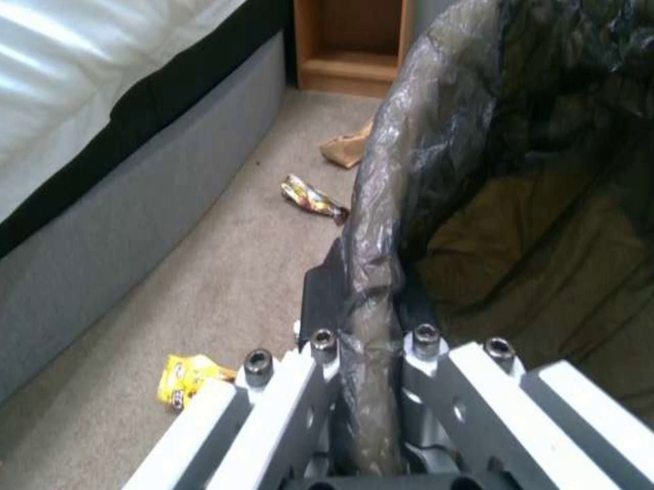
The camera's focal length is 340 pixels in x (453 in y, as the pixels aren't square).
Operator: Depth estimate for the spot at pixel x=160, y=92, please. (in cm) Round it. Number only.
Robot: 61
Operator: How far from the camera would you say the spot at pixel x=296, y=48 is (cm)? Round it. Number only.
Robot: 126
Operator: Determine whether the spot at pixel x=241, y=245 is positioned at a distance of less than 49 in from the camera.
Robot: Yes
